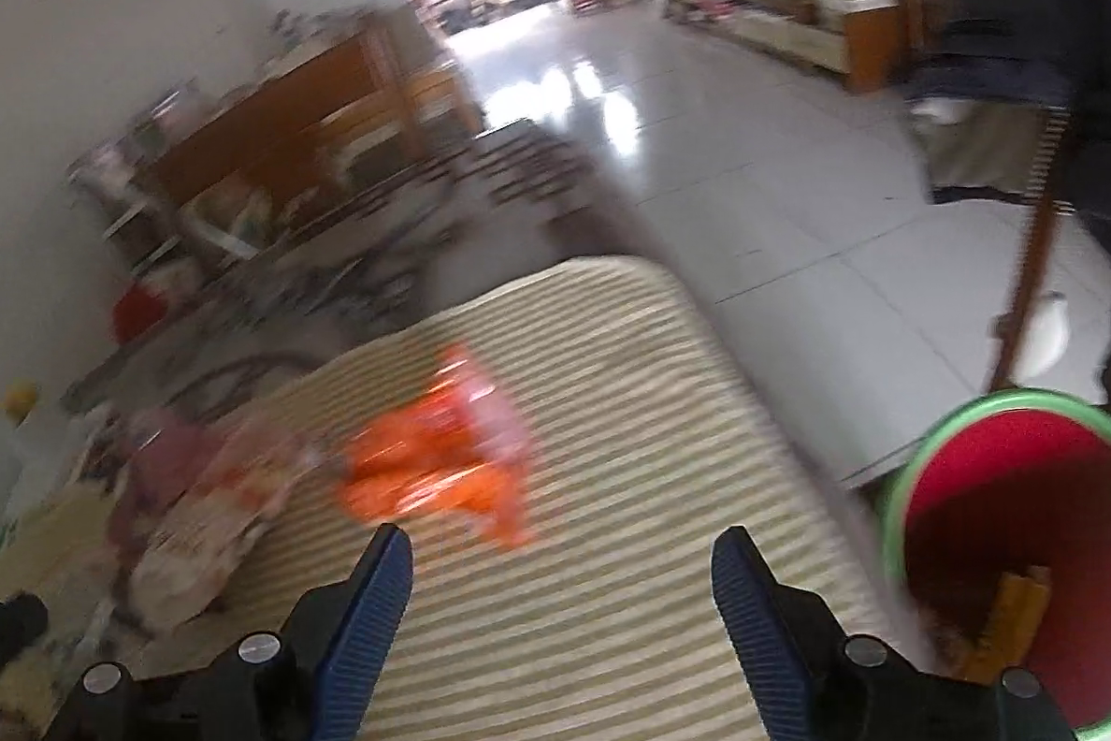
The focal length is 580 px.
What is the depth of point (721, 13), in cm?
259.3
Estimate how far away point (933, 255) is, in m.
1.29
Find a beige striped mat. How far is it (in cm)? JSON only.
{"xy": [607, 700], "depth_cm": 22.1}
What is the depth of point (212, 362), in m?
0.54
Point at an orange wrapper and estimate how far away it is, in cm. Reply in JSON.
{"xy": [448, 475], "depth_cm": 28.4}
